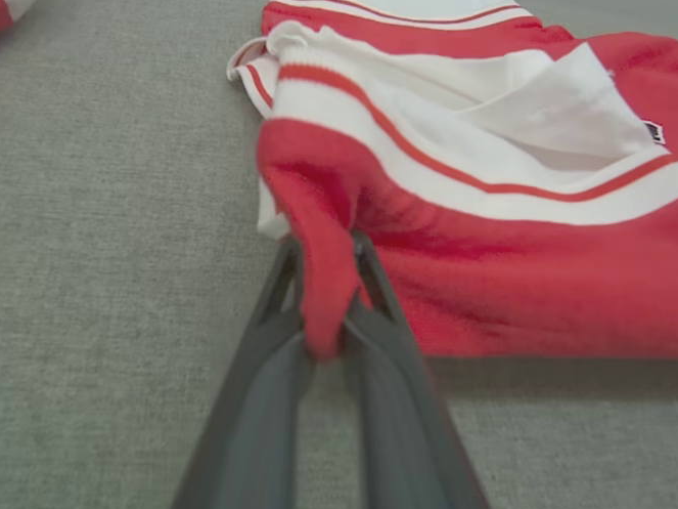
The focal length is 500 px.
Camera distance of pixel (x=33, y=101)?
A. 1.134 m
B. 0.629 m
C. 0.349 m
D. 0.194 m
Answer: D. 0.194 m
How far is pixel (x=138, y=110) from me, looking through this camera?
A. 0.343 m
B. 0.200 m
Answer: B. 0.200 m
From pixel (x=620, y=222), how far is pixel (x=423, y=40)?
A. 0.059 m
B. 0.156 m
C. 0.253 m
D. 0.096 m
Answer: B. 0.156 m
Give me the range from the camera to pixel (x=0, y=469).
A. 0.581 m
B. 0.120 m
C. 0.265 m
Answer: B. 0.120 m
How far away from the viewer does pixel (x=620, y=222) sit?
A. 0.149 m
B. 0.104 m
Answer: A. 0.149 m
